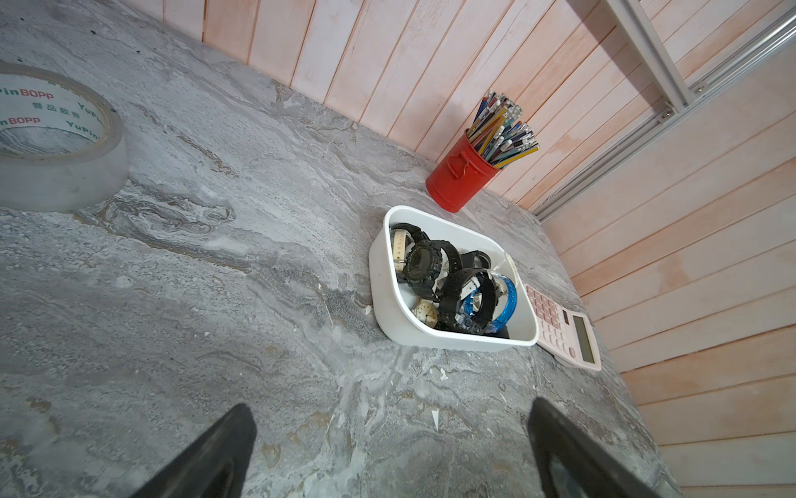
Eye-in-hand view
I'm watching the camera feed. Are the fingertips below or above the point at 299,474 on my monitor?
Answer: Above.
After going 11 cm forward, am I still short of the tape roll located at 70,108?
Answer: Yes.
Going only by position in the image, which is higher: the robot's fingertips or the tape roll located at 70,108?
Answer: The tape roll located at 70,108.
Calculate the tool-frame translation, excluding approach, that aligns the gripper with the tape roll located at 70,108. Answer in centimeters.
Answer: 27 cm to the left; 9 cm up.
